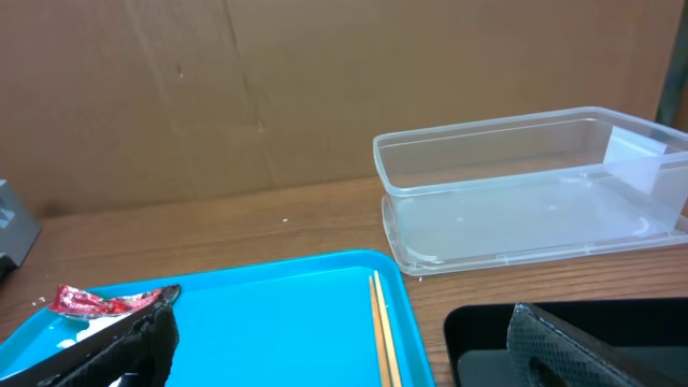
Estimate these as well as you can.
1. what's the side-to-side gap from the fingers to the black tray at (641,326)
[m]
right by 0.222 metres
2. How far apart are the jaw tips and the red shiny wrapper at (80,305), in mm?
400 millimetres
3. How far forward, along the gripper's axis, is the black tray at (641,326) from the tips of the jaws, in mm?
122 millimetres
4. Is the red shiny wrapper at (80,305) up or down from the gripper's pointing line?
down
